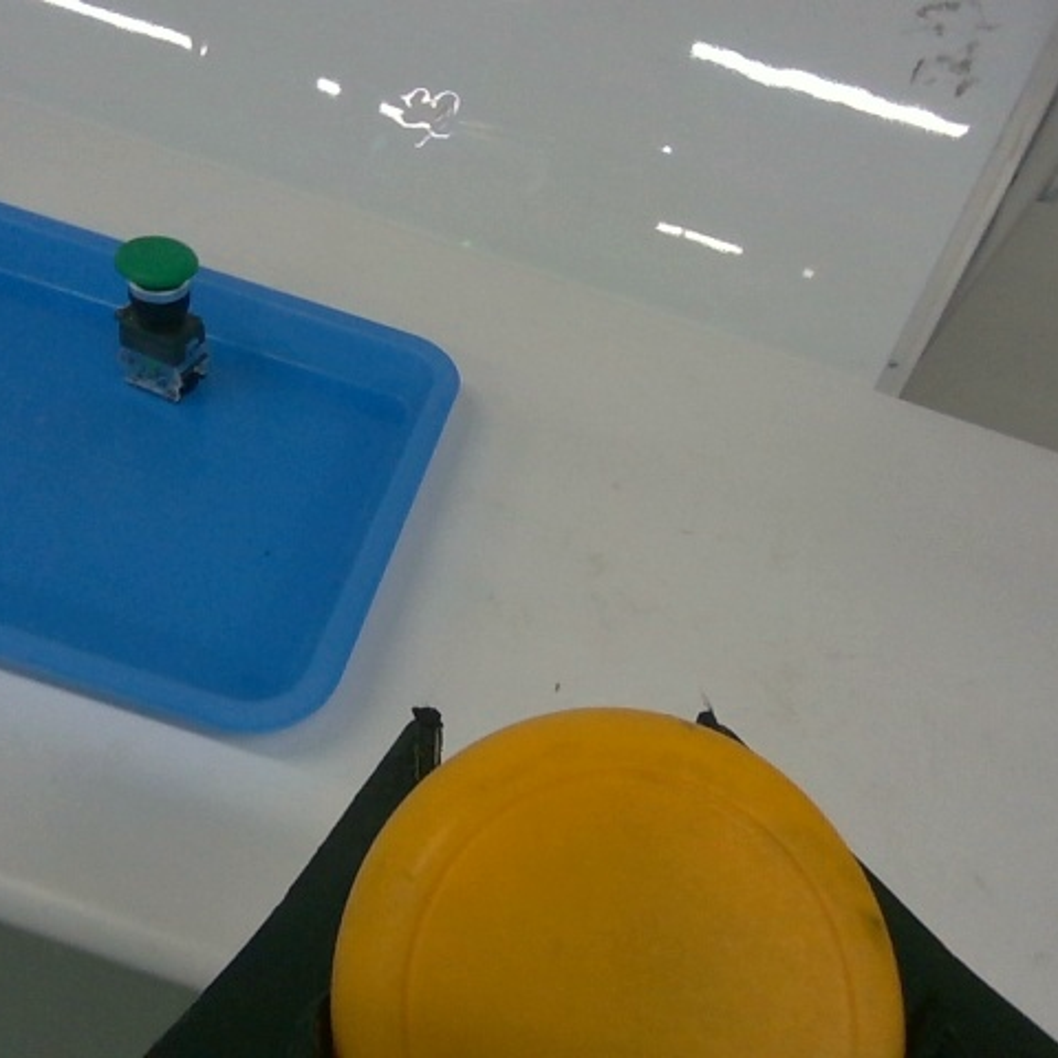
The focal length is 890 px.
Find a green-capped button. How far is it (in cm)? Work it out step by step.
Location: (155, 263)
Edges: (115, 263), (197, 263)
Apparent size = 197 - 115 = 82 px
Physical size ≈ 3.6 cm
Depth = focal length × physical size / apparent size = 890 × 3.6 / 82 = 39.1 cm
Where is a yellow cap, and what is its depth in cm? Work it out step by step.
Location: (607, 882)
Edges: (355, 883), (865, 883)
Apparent size = 865 - 355 = 510 px
Physical size ≈ 4.0 cm
Depth = focal length × physical size / apparent size = 890 × 4.0 / 510 = 7.0 cm
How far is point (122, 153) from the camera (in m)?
0.606
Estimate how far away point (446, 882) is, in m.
0.064
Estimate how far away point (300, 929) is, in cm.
6.6
